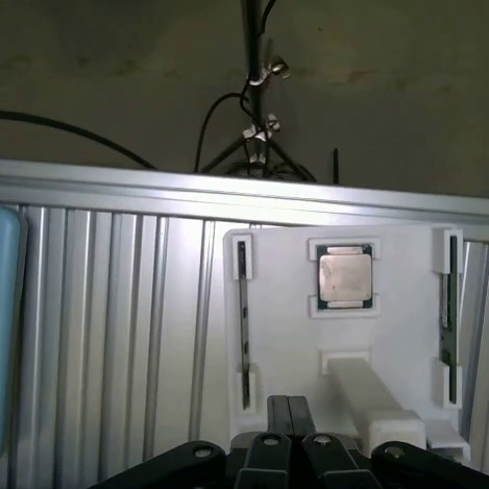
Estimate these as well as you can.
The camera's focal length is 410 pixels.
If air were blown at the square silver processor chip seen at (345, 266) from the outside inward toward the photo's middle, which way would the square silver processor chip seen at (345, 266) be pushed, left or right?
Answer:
left
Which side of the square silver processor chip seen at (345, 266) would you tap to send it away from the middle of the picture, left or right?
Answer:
left
